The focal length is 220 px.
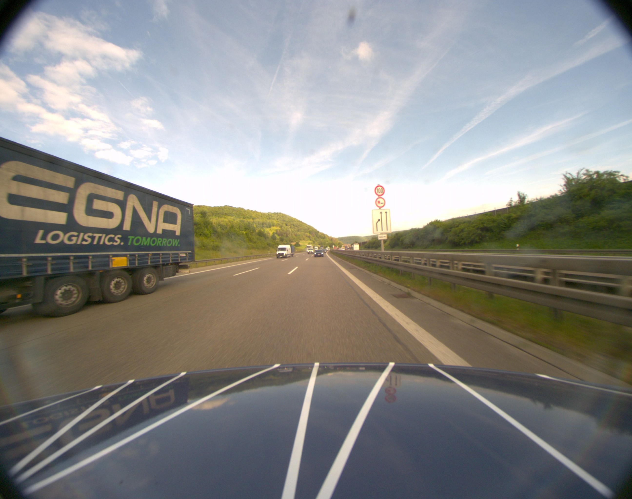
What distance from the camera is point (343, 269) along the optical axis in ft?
55.1

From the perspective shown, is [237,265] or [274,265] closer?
[274,265]

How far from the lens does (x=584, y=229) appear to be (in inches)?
874

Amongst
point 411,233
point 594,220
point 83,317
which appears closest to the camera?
point 83,317

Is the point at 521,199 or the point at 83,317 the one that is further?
the point at 521,199

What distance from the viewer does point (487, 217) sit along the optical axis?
35.5 metres

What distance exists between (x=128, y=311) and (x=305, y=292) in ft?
18.1

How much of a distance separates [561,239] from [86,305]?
123 feet

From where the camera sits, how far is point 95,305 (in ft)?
23.0

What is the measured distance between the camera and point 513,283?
5562mm

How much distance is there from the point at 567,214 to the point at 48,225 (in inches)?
1528

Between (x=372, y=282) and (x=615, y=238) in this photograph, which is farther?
(x=615, y=238)

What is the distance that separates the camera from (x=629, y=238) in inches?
751

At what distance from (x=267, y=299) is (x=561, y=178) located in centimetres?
4119

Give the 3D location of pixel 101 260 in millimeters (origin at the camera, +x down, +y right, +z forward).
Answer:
(249, -6319, 6497)

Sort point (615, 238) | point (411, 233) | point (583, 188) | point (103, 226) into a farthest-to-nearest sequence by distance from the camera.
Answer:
1. point (411, 233)
2. point (583, 188)
3. point (615, 238)
4. point (103, 226)

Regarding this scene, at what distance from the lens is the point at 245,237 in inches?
2888

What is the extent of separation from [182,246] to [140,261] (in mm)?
2518

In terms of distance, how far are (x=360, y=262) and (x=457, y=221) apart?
112 ft

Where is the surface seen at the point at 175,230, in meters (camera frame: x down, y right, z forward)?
(-0.98, -6.37, 9.95)

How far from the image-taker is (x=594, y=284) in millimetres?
2809

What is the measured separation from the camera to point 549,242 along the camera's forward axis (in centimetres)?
2511

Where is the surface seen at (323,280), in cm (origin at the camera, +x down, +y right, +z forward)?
(147, 33, 1153)
